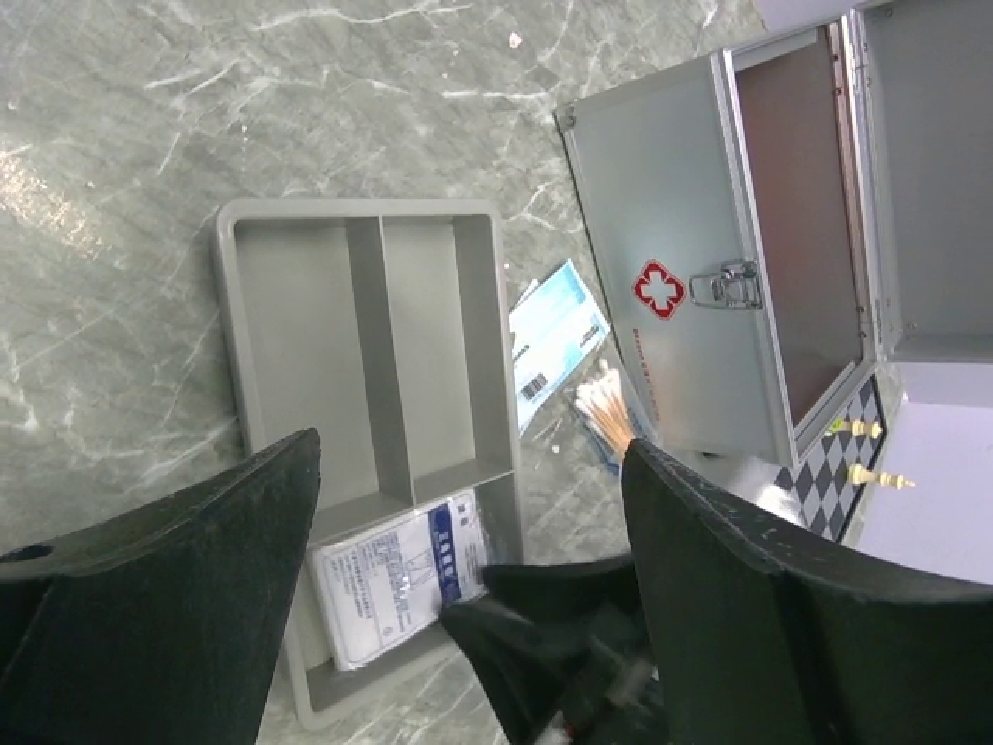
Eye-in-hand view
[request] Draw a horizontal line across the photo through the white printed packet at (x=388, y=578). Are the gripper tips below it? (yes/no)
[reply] no
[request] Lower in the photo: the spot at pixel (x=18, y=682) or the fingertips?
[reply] the spot at pixel (x=18, y=682)
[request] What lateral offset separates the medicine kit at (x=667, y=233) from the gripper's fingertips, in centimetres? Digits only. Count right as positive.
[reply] +11.0
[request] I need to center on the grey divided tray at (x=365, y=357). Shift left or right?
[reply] left
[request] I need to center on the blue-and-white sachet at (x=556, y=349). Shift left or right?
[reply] right
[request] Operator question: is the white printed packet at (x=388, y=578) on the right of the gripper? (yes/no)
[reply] no
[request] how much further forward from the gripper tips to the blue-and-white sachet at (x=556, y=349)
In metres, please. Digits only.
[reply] 0.182
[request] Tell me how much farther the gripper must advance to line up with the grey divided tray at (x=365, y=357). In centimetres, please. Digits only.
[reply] 12.3
